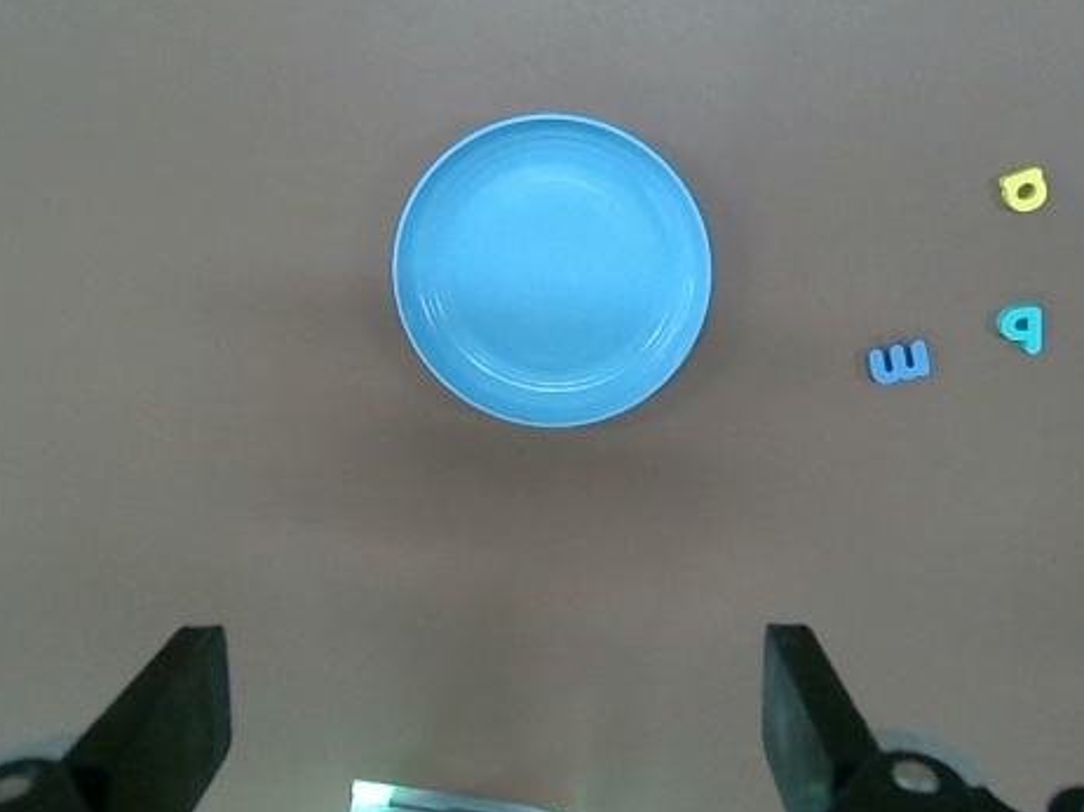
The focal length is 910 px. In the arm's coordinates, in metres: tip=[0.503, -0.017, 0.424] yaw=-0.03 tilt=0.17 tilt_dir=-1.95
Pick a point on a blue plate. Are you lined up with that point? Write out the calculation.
Blue plate: pixel (552, 254)
Where the gripper would land: (578, 234)
Offset right in the image ≈ -0.018 m
Offset up in the image ≈ -0.013 m
Image right, in the arm's axes = (cos(yaw), sin(yaw)) = (cos(-0.03), sin(-0.03)) = (1.000, -0.030)
Image up, in the arm's axes = (-sin(yaw), cos(yaw)) = (0.030, 1.000)
Move = offset right × image right + offset up × image up = -0.018 × (1.000, -0.030) + (-0.013) × (0.030, 1.000) = (-0.018, -0.012) m
New position = tip + move = (0.503, -0.017) + (-0.018, -0.012) = (0.485, -0.029) m
Distance to move = √((-0.018)² + (-0.012)²) = 0.022 m
Lined up (within 0.02 m)? 0.022 ≥ 0.02, so no
